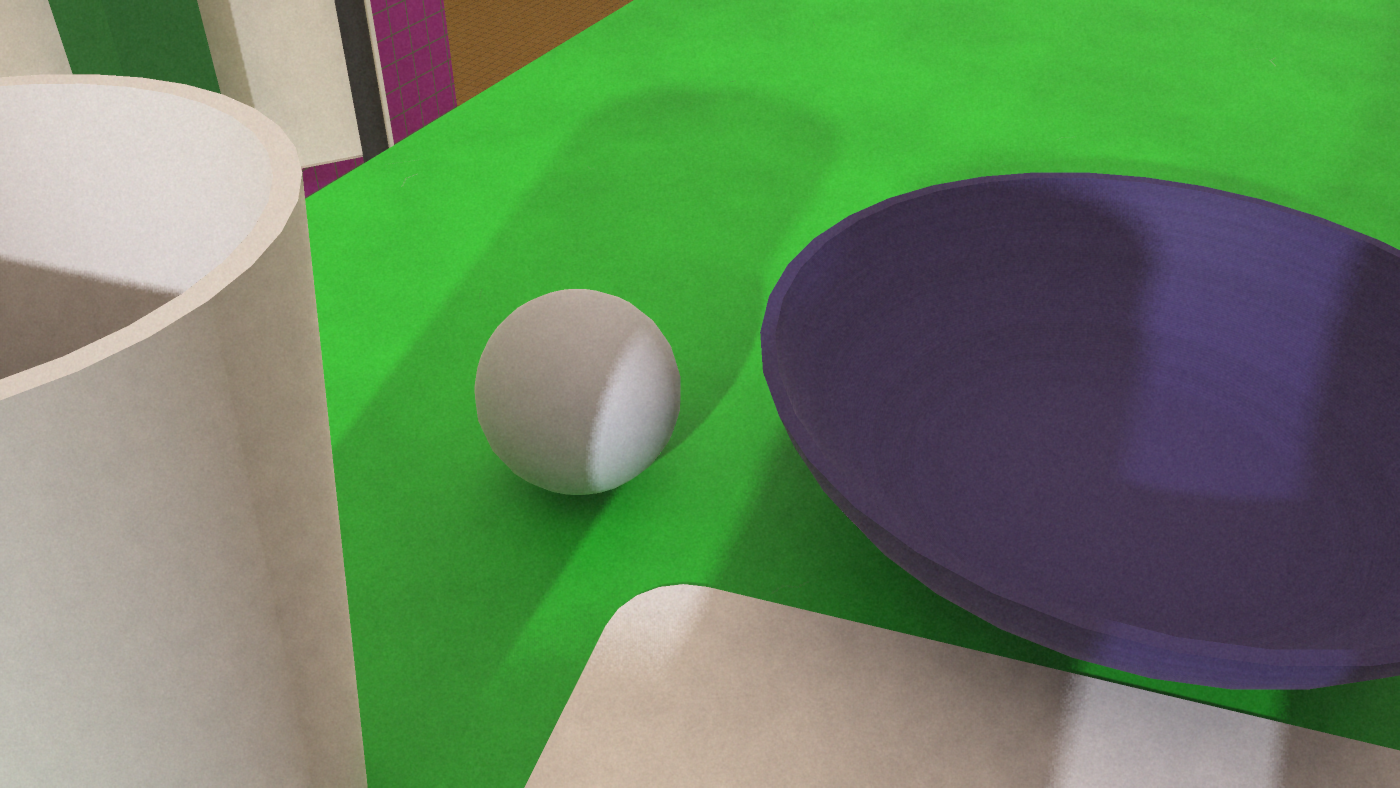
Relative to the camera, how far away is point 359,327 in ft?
0.99

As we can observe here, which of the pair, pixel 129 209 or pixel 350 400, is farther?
pixel 350 400

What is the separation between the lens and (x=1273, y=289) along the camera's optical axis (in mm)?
275

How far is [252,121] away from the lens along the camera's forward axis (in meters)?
0.14

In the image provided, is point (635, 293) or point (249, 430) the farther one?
point (635, 293)

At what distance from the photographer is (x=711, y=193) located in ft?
1.19

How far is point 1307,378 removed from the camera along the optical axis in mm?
264

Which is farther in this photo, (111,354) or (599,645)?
(599,645)

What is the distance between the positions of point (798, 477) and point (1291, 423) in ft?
0.36

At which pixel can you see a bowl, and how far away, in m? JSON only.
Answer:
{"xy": [1113, 418], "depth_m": 0.266}

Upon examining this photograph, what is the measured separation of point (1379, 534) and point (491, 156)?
0.893 ft

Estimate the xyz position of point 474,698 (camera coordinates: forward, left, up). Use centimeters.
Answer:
(21.0, 4.0, -5.4)

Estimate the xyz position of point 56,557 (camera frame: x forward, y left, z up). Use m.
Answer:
(0.107, 0.058, -0.015)

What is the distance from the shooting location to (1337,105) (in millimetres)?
416

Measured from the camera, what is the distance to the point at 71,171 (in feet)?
0.50

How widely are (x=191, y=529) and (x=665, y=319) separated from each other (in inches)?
7.77

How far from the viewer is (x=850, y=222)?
26.8 centimetres

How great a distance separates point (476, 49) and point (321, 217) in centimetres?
265.7
